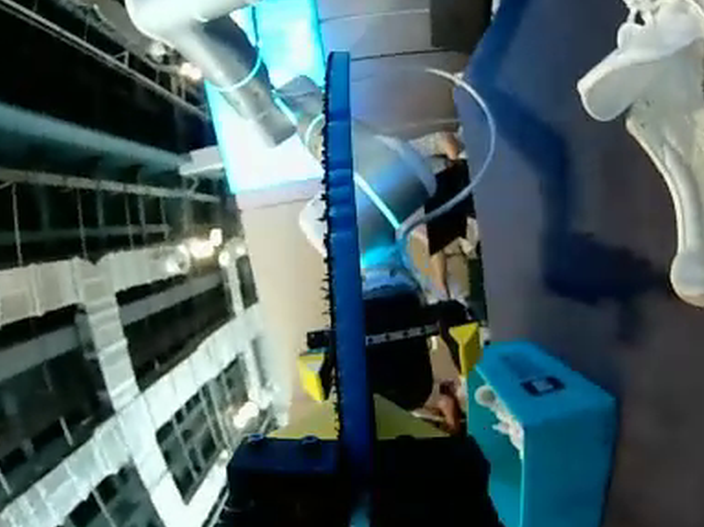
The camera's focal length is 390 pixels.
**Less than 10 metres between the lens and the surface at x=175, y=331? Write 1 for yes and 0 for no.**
1

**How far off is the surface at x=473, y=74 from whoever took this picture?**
About 0.81 metres.

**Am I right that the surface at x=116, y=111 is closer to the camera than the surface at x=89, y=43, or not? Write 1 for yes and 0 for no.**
0

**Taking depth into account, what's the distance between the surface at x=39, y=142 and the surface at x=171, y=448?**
About 4.66 metres.

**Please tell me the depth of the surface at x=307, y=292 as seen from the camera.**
About 2.56 metres.

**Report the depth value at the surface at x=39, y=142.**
About 3.40 metres.

